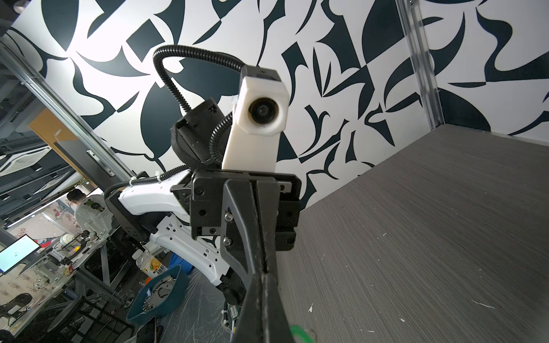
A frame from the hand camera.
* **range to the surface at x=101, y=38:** 55.0 centimetres
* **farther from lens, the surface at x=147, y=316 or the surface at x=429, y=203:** The surface at x=147, y=316
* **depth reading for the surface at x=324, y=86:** 63.5 centimetres
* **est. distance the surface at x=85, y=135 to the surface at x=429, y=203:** 101.6 centimetres
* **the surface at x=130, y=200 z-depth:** 38.9 centimetres
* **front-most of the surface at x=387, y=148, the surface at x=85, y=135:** The surface at x=85, y=135
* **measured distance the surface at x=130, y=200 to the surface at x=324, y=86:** 62.2 centimetres
